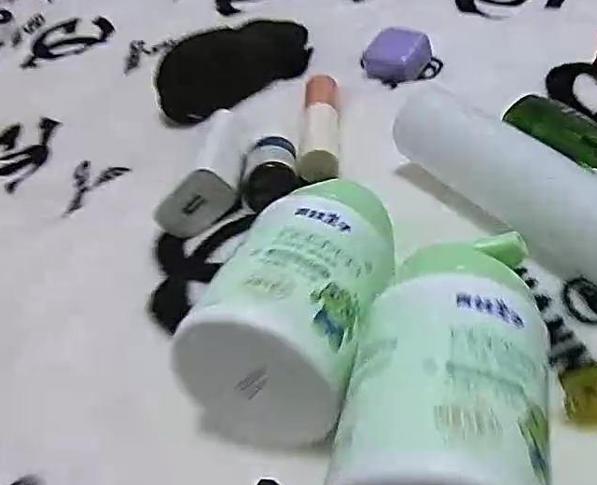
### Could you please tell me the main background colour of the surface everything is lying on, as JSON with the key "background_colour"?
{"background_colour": "white"}

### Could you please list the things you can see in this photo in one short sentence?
There are two pale green and white bottles, a white block-shaped item, a small dark item with a blue band, a cream tube with an orange end, a dark soft-looking item, a small lilac case, a white cylinder, a dark green item and a partly visible yellowish item on a patterned cloth.

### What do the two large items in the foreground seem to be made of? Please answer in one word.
Plastic

### What's the as-the-crow-flies distance from the point at column 142, row 60 to the white roll @ column 520, row 175?
about 14.3 in

### Tell me the distance from the camera to the lilac case @ column 395, row 54.
about 11.7 in

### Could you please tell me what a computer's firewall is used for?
Blocking unwanted network traffic

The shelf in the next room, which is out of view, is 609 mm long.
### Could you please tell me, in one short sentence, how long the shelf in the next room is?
The shelf in the next room is 609 mm long.

